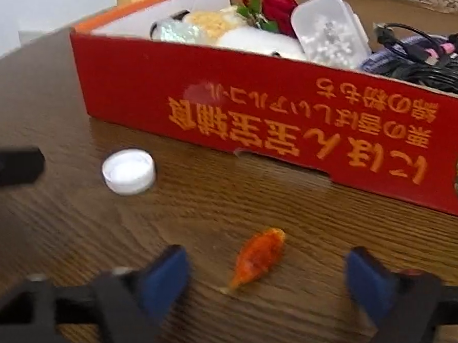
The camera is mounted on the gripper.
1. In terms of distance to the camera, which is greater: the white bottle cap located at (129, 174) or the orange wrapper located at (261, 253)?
white bottle cap
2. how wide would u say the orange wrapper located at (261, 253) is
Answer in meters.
0.015
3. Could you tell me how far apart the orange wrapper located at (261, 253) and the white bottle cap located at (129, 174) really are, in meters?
0.092
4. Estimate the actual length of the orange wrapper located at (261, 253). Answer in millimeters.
33
